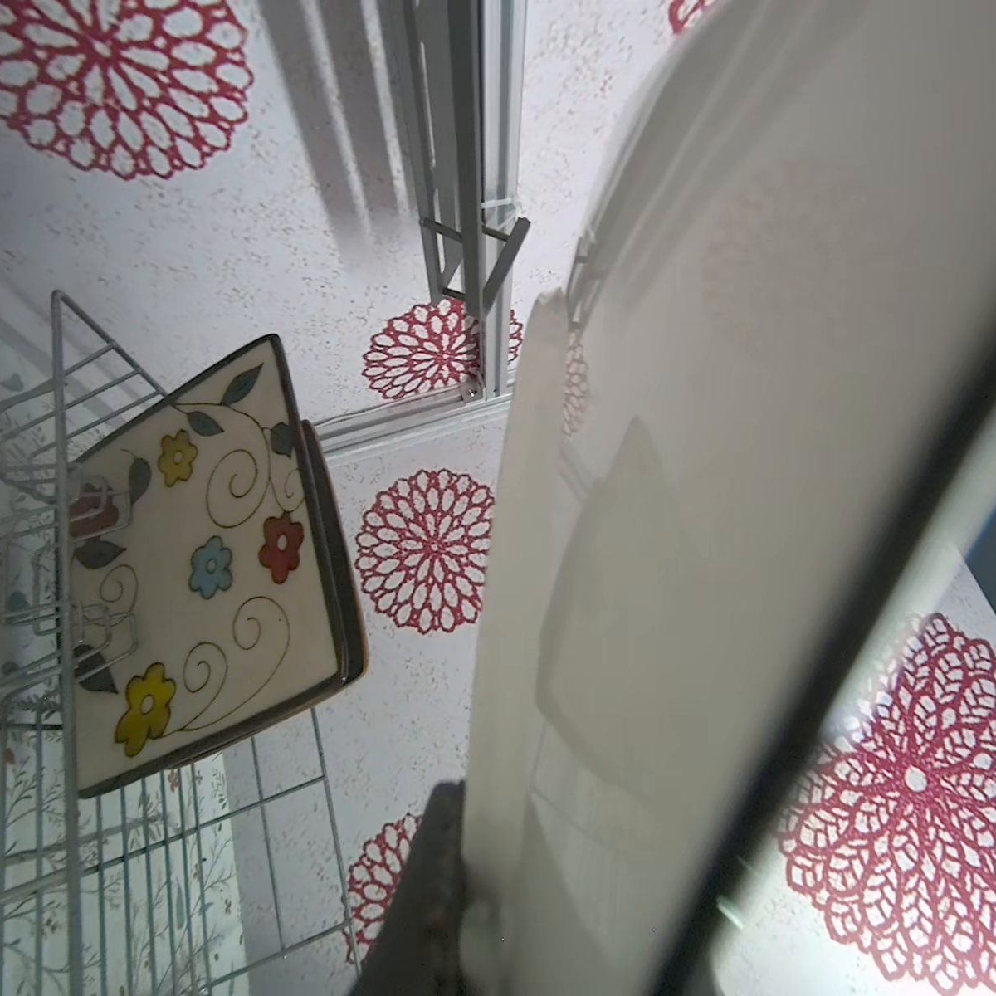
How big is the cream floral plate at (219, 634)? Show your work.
Physical span ~ 21.5 cm
Opposite edges: (154, 408), (228, 743)
Span in pixels = sqrt((228 - 154)**2 + (743 - 408)**2) = 343 px
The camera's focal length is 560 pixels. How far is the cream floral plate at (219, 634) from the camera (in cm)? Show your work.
Distance from the camera = focal length * physical span / span in pixels = 560 * 21.5 / 343 = 35.1 cm
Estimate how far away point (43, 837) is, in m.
0.348
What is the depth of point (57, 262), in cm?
44.9
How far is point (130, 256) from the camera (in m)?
0.465
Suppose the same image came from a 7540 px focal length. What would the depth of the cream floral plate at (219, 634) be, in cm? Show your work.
Distance from the camera = focal length * physical span / span in pixels = 7540 * 21.5 / 343 = 472.6 cm
